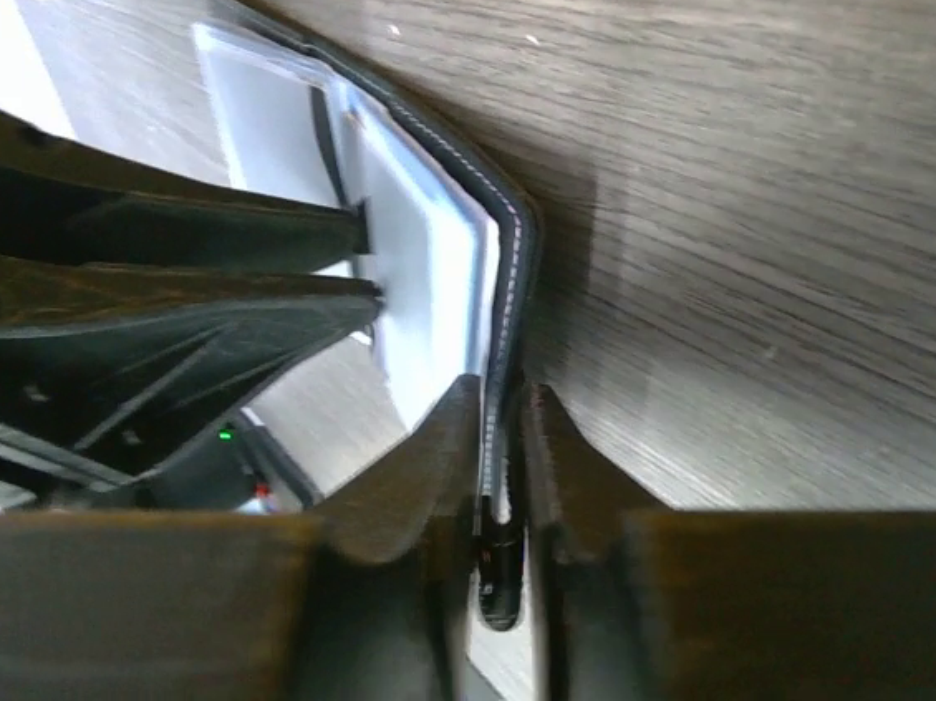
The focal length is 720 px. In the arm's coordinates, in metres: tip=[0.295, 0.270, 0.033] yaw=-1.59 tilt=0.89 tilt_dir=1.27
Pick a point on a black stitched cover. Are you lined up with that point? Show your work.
Black stitched cover: pixel (514, 270)
Spot straight below the gripper: (501, 386)
Error right in the image ≈ -0.002 m
Error up in the image ≈ 0.026 m
Image right, in the arm's axes = (cos(yaw), sin(yaw)) = (cos(-1.59), sin(-1.59)) = (-0.019, -1.000)
Image up, in the arm's axes = (-sin(yaw), cos(yaw)) = (1.000, -0.019)
Move = error right * image right + error up * image up = -0.002 * (-0.019, -1.000) + 0.026 * (1.000, -0.019) = (0.026, 0.002) m
Target = tip + move = (0.295, 0.270) + (0.026, 0.002) = (0.321, 0.272) m
Length of the move = sqrt(0.026^2 + 0.002^2) = 0.026 m
Lined up (within 0.02 m)? 0.026 >= 0.02, so no
